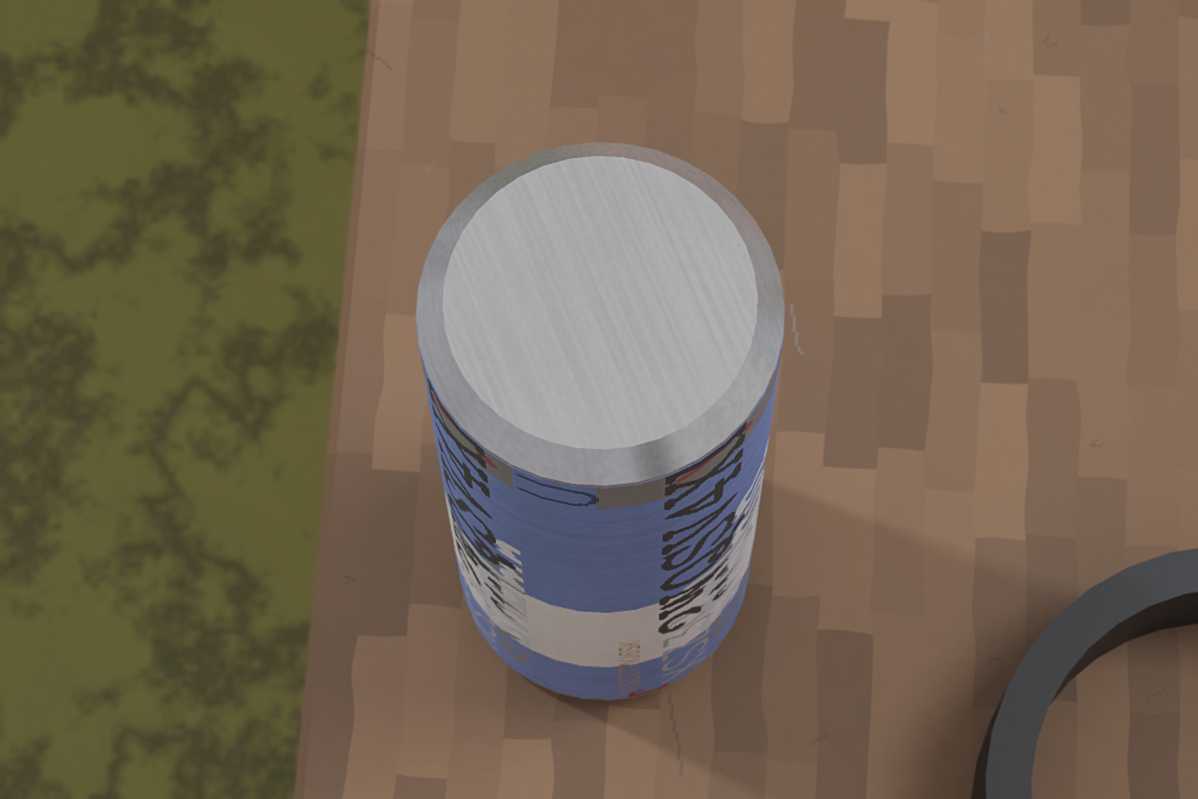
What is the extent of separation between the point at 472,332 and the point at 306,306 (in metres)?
0.926

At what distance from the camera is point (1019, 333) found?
0.567 m

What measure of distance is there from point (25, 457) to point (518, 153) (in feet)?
2.559

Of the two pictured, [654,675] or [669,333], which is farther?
[654,675]

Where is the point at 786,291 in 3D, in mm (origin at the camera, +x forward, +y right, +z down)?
(571, 36, -21)

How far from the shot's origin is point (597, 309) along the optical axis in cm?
42.6

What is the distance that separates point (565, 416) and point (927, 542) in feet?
0.494

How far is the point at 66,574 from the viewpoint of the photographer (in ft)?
4.271

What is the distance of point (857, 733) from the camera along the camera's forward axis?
0.542 metres

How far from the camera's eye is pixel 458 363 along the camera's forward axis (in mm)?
423

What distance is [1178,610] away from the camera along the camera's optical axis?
1.759 feet

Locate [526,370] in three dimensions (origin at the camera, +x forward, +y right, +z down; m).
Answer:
(0.423, -0.010, -0.004)

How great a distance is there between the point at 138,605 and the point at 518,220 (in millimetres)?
894

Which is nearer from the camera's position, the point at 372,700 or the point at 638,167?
the point at 638,167

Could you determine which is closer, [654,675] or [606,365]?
[606,365]

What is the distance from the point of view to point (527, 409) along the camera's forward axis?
0.421 m

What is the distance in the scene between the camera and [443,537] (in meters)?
0.555

